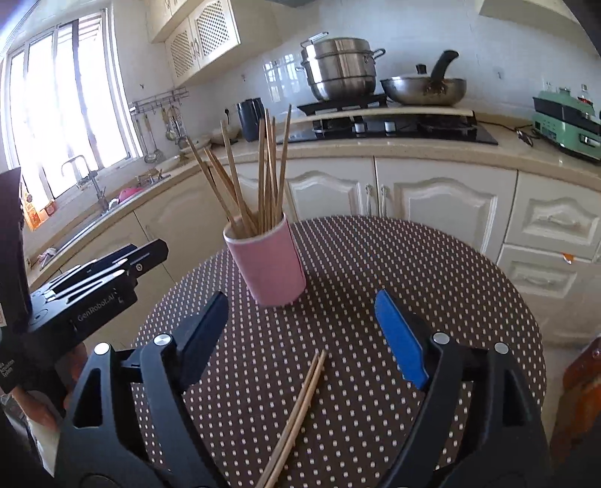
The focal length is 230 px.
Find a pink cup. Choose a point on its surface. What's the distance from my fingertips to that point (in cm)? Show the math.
Where the fingertips would meet: at (304, 295), depth ≈ 12.9 cm
Pink cup: at (268, 259), depth ≈ 25.9 cm
Forward = object depth − fingertip depth = 25.9 − 12.9 = 13.0 cm
Right of the fingertips ≈ -4.0 cm
Down from the fingertips ≈ -0.4 cm
Total distance = √(forward² + right² + down²) = √(13.0² + (-4.0)² + (-0.4)²) = 13.6 cm
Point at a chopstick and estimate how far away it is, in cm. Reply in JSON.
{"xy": [297, 420], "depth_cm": 16.1}
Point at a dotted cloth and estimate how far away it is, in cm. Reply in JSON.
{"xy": [357, 424], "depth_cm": 14.9}
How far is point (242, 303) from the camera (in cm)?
31.5
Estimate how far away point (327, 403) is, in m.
0.174
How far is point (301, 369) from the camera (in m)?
0.214
